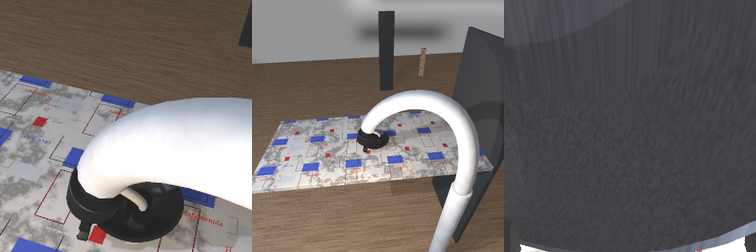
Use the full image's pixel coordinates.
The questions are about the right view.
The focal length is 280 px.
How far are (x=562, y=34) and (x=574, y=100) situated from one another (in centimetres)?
2.3

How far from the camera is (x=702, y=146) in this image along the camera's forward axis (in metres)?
0.07

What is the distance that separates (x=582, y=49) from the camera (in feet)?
0.29

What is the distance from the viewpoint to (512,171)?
107mm

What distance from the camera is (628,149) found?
0.305 feet

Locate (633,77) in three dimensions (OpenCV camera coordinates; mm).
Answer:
(1, -15, 89)

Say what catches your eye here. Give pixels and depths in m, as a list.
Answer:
- bowl [643,71]: 0.087 m

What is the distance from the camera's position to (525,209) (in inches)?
4.04

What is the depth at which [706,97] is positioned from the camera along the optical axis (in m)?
0.07

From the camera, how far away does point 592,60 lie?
0.09 meters

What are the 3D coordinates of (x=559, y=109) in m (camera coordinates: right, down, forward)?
(-0.025, -0.006, 0.104)

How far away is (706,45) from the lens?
0.07m
